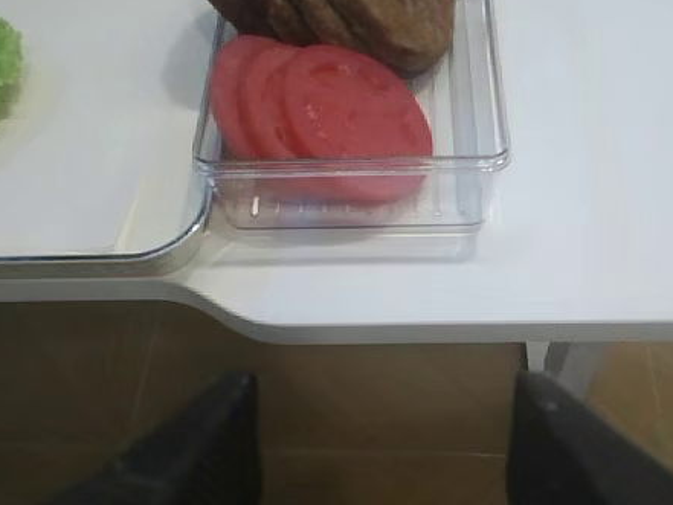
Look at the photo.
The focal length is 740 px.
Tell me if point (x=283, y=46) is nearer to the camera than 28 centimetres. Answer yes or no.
No.

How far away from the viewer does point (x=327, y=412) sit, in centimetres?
122.3 centimetres.

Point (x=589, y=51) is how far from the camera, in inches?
16.1 inches.

